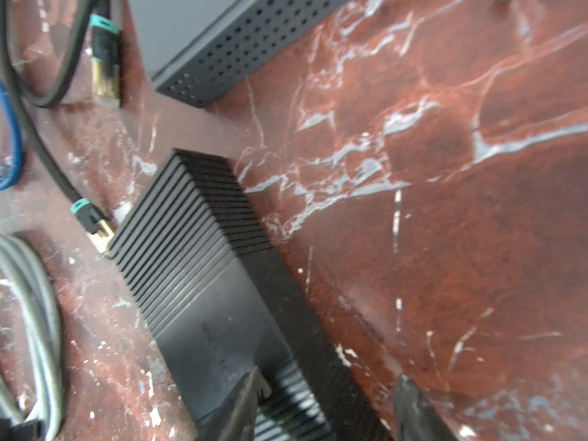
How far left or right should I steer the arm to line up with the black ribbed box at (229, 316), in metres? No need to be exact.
left: 0.03 meters
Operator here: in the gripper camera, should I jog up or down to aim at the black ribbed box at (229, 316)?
up
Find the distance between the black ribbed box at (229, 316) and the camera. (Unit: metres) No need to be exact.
0.10 meters
